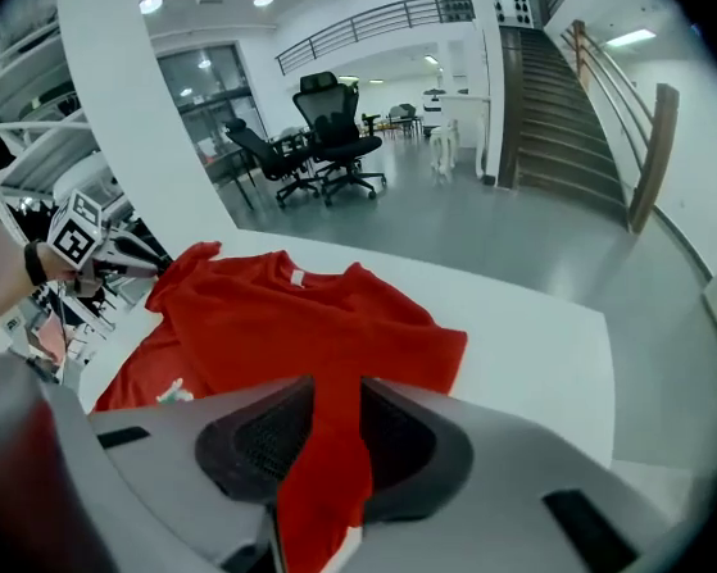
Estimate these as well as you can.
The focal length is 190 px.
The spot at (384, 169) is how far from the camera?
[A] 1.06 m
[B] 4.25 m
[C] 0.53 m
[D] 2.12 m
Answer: [D]
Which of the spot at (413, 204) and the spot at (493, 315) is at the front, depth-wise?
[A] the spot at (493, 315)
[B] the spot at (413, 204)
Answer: [A]
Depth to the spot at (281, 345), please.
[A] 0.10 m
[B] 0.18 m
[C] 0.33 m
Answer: [B]
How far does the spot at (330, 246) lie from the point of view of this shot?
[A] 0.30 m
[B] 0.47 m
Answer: [A]
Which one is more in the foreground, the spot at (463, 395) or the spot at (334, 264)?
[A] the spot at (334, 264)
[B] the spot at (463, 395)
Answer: [B]
